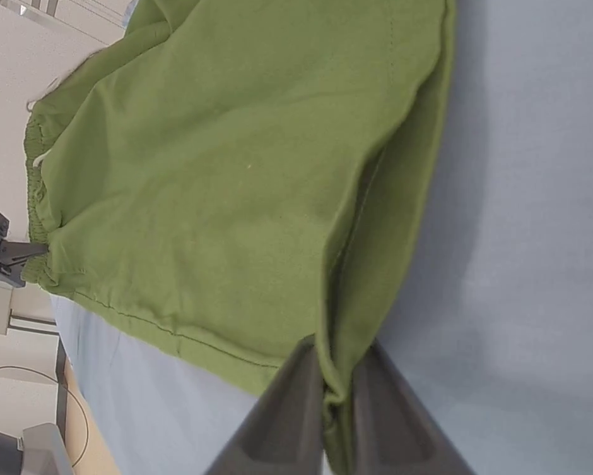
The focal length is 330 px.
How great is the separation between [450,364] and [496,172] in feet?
0.16

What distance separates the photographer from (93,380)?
0.29 metres

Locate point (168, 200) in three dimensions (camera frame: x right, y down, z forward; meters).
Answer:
(-0.075, -0.019, 0.185)

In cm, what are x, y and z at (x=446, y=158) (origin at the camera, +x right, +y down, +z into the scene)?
(4.1, -2.1, 8.2)

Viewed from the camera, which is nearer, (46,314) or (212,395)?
(212,395)

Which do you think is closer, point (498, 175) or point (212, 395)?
point (498, 175)

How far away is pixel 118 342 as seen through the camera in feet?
0.81

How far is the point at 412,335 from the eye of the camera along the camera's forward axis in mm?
82

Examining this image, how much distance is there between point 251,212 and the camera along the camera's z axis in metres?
0.13

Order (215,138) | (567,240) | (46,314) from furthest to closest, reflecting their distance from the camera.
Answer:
(46,314) > (215,138) > (567,240)

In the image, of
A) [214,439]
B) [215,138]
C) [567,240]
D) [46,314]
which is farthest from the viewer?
[46,314]

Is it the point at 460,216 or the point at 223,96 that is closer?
the point at 460,216

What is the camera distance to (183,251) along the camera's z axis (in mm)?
165

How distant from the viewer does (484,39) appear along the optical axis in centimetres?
7.7

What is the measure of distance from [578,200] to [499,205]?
0.02 meters

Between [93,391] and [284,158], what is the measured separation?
0.31 meters

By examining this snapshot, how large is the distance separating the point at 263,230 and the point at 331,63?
0.223ft

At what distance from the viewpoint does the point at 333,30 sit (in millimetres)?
104

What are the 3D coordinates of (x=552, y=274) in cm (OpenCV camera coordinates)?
(5.5, 1.0, 5.9)

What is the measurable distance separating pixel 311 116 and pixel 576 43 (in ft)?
0.29

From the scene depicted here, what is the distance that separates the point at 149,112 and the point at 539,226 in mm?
201

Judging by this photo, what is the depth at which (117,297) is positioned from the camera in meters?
0.21

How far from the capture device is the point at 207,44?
5.52 inches
